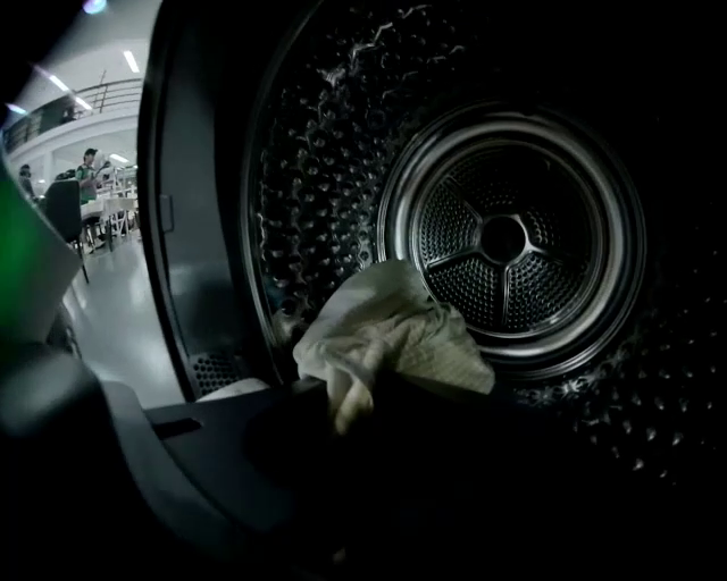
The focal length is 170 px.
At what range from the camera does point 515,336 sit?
28.9 cm

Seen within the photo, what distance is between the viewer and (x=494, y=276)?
30.7 centimetres

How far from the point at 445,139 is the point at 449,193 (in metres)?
0.124

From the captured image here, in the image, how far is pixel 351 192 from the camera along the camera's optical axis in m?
0.354

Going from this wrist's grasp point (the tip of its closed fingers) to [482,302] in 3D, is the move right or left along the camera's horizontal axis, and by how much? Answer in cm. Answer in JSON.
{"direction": "right", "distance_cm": 27.5}

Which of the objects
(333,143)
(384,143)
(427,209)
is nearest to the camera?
(333,143)

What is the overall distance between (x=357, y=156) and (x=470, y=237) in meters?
0.295

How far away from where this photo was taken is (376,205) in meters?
0.419

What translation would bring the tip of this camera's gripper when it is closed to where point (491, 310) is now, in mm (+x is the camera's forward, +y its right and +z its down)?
(217, 291, -1)

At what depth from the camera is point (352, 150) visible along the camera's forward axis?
0.946ft

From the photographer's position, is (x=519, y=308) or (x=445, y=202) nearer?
(x=519, y=308)

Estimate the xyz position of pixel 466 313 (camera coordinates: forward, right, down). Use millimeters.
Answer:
(369, 247, 65)

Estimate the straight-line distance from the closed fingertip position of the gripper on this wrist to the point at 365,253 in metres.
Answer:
0.363

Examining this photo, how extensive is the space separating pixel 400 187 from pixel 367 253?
0.186m

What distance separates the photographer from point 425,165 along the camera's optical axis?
1.097ft

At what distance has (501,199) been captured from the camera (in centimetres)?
26.3

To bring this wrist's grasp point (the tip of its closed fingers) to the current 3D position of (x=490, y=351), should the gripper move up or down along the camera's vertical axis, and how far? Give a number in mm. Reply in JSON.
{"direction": "down", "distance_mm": 93}

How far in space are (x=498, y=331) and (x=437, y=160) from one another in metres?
0.409

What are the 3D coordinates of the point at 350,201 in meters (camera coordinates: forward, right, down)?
(0.364, -0.027, -0.193)

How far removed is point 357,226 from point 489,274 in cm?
31.9

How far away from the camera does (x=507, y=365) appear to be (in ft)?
0.948

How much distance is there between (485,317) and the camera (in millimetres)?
335

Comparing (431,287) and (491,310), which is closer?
(491,310)

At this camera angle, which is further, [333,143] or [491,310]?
[491,310]

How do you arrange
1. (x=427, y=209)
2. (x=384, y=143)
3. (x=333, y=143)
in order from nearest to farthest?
(x=333, y=143), (x=384, y=143), (x=427, y=209)

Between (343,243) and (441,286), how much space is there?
260mm

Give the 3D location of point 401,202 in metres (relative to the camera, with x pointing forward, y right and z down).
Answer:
(0.394, 0.097, -0.209)
